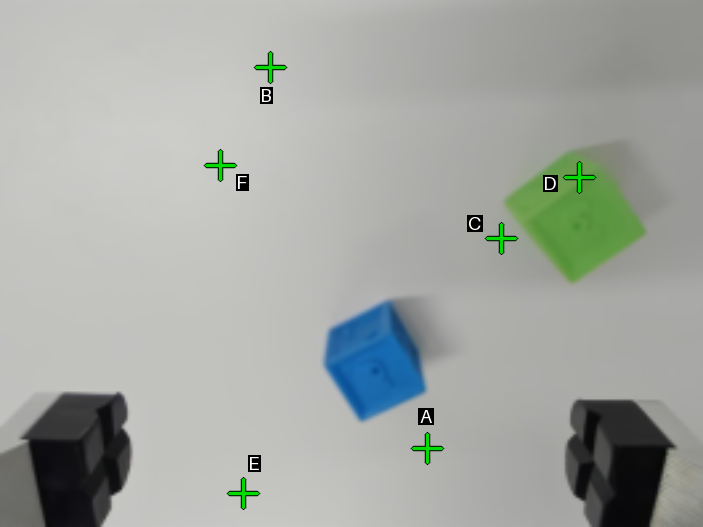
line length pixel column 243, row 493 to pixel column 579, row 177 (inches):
14.6
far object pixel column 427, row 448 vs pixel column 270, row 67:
pixel column 427, row 448
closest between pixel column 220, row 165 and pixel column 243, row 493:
pixel column 220, row 165
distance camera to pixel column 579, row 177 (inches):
13.2
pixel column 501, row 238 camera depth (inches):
15.7
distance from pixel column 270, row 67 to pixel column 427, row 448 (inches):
12.5
